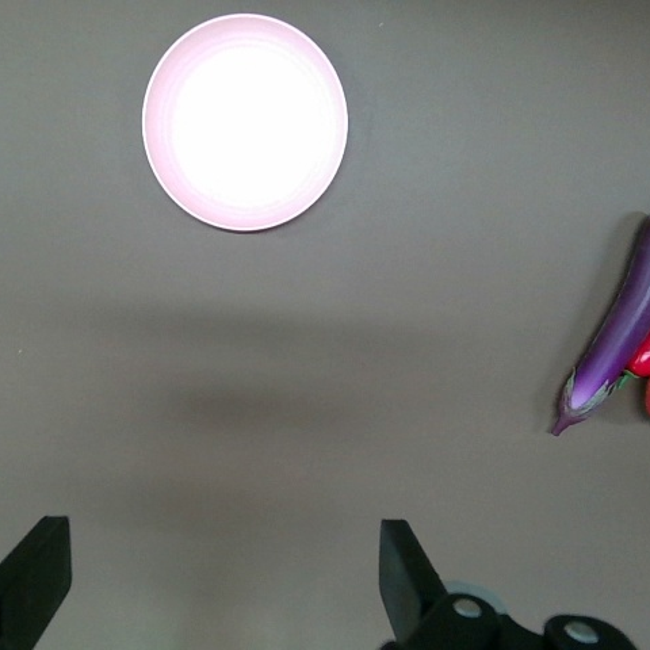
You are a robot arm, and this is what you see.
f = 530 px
is the pink plate at <245, 122> thinner than 30 cm across

Yes.

I want to know how far the pink plate at <245, 122> is from the camera. (Unit: cm) Tell me briefly.

Estimated at 51.9 cm.

